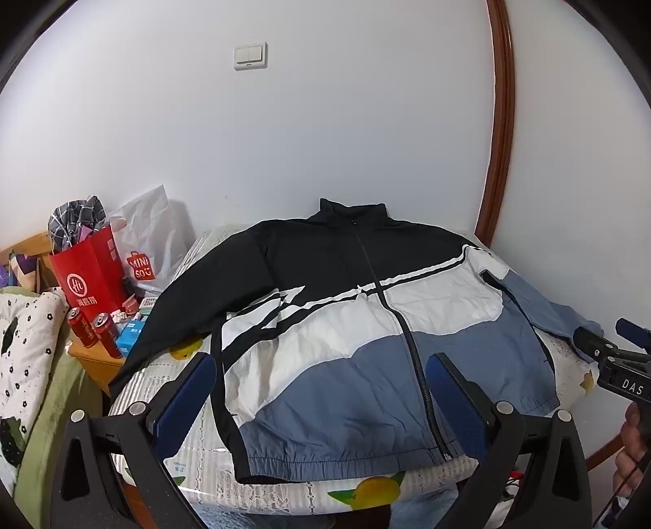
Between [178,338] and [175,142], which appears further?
[175,142]

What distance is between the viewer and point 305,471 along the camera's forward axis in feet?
0.684

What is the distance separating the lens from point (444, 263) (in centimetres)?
58.5

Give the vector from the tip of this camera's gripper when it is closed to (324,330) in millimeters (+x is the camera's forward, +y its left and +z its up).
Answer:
(253, -3, -38)

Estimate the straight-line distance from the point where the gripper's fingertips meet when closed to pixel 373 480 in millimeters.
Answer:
194

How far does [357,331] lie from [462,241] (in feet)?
1.693

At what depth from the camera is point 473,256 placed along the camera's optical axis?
58.6 cm

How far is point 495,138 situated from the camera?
1.949 ft

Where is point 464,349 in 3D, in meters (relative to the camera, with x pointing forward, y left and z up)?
(0.350, -0.228, -0.107)

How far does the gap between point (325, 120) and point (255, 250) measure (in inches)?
16.30

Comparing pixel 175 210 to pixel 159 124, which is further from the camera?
pixel 175 210

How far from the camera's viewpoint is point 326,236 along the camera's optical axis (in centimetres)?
64.2

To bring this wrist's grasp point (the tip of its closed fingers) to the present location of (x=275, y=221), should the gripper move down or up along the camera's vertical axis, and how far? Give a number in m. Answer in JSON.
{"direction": "up", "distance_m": 0.200}

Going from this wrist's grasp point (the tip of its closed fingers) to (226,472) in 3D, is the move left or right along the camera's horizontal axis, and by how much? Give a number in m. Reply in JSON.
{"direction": "left", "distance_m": 0.104}

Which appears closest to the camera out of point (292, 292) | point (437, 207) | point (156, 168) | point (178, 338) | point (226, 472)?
point (226, 472)

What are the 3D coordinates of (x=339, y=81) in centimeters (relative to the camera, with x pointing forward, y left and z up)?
(52.0, -4.7, 55.0)

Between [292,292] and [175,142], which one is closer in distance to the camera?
[292,292]

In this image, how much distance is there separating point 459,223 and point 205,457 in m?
0.946

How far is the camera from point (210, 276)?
433 millimetres

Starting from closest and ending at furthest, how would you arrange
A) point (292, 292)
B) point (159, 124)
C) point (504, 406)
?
point (504, 406) < point (292, 292) < point (159, 124)

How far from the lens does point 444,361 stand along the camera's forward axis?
0.088 m

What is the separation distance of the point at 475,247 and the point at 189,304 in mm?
698

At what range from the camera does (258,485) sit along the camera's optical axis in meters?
0.191

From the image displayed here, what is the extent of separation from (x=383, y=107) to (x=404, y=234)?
381 millimetres

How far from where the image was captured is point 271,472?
0.191 metres

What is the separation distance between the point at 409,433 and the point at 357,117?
2.368 feet

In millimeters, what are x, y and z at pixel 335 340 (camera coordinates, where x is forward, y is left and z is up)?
(364, -19, -85)
